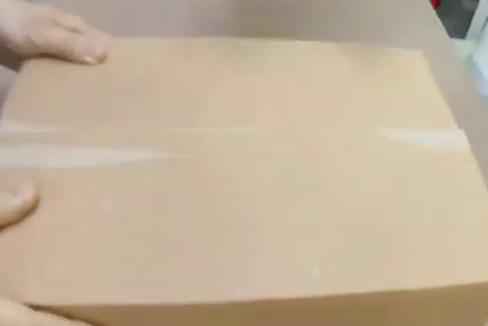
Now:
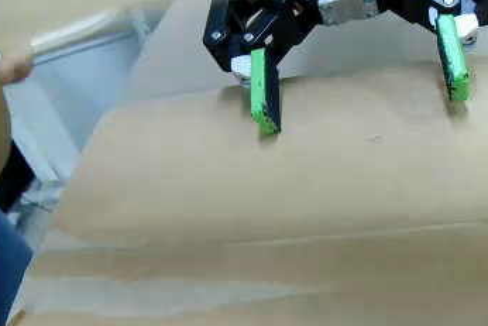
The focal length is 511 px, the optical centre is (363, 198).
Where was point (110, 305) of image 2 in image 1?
[48, 164]
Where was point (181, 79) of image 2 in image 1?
hidden
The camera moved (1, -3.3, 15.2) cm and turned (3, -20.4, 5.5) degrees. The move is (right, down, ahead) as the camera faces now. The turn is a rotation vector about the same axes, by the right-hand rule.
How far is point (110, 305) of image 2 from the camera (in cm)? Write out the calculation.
Same point in image 1: (48, 164)
Lens distortion: too large to triangulate
Depth by eye ≈ 17.8 cm
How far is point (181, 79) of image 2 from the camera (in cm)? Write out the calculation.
Same point in image 1: hidden, so can't triangulate
Depth by eye ≈ 50.4 cm
